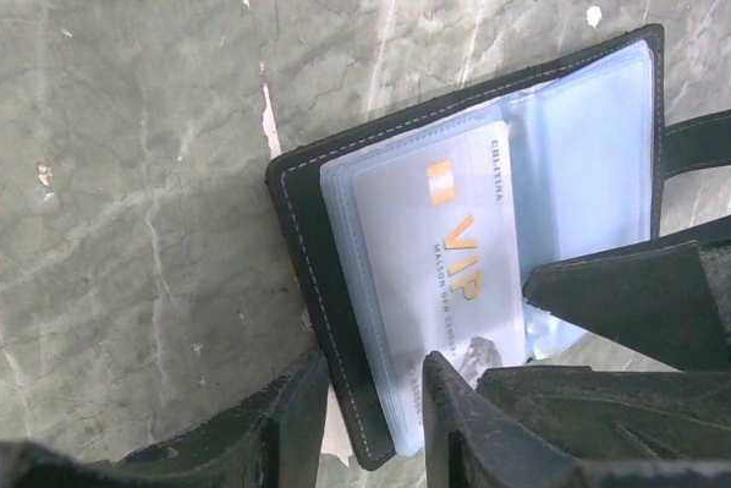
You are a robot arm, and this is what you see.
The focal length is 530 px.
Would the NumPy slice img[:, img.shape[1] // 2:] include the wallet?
yes
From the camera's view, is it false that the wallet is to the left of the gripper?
yes
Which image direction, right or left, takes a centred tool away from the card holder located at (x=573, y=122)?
left
